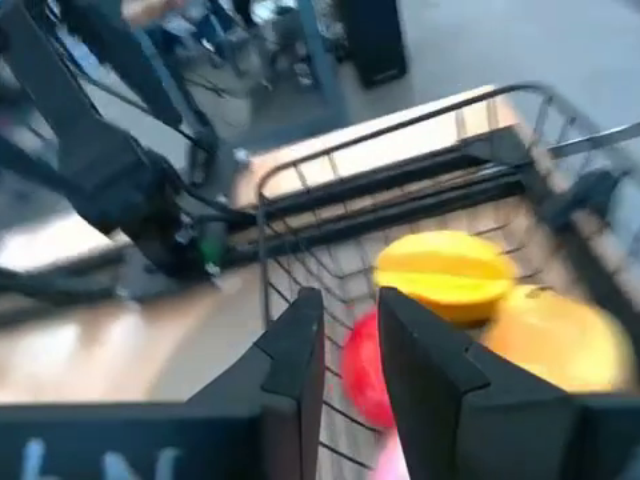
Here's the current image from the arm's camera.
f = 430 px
- What is the distance between the spot at pixel 416,75 and the spot at pixel 243,264, measured point to point? Answer in centimeters. Roughly is fine. Say it as you would aloud.
- two hundred two centimetres
- For this image, determine the depth of the spot at pixel 359,366. Answer in centimeters. Roughly is fine. Say it as you would aloud.
- twenty-nine centimetres
- How far back from the lens is the spot at pixel 524,327? Answer in centimeters. Roughly is fine. Say it as you would aloud.
- twenty-seven centimetres
- Report the depth difference of the spot at pixel 564,56 with respect to the spot at pixel 243,264. Answer in centimeters. Roughly is fine. Say it as you would aloud.
- one hundred forty-seven centimetres
- Which is further off, the spot at pixel 416,75 or the spot at pixel 327,180?
- the spot at pixel 416,75
- Estimate the true distance between the spot at pixel 84,286 and the spot at pixel 327,180. Answer in centimeters. Roughly is fine. Say it as you would aloud.
- thirty centimetres
- So how far away from us is the spot at pixel 84,286 in this picture? Answer in centimeters. Roughly is fine. Say it as you would aloud.
- forty-eight centimetres
